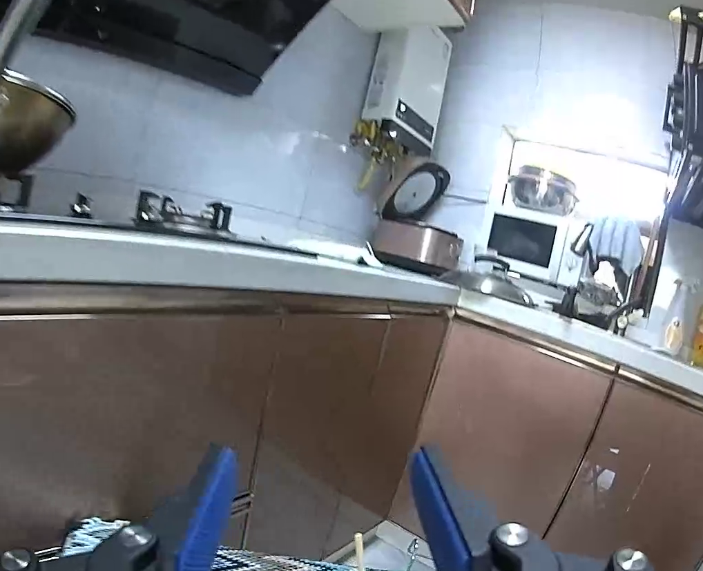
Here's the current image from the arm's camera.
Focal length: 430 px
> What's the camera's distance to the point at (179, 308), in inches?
17.5
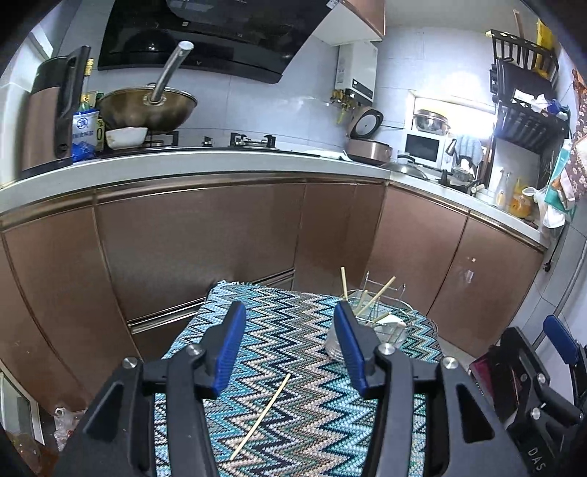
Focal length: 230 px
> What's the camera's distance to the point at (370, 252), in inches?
47.2
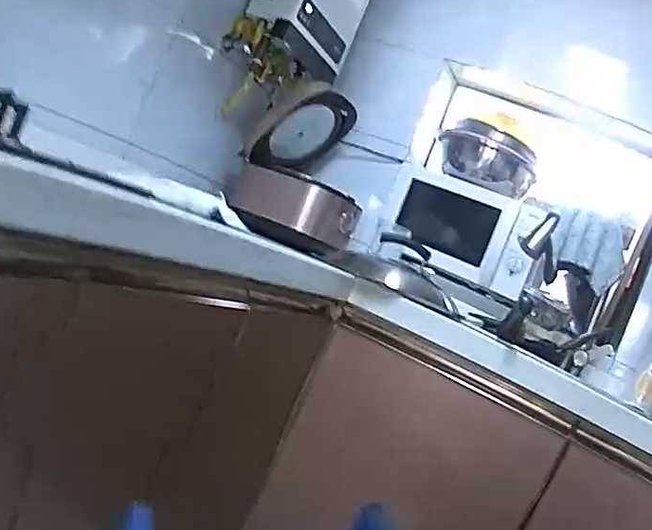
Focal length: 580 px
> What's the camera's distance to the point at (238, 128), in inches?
58.7
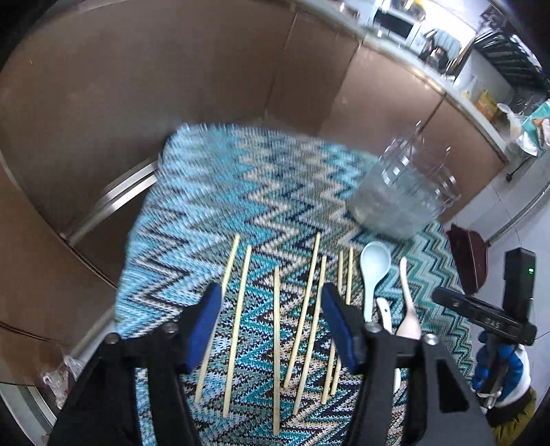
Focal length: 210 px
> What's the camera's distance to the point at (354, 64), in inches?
27.4
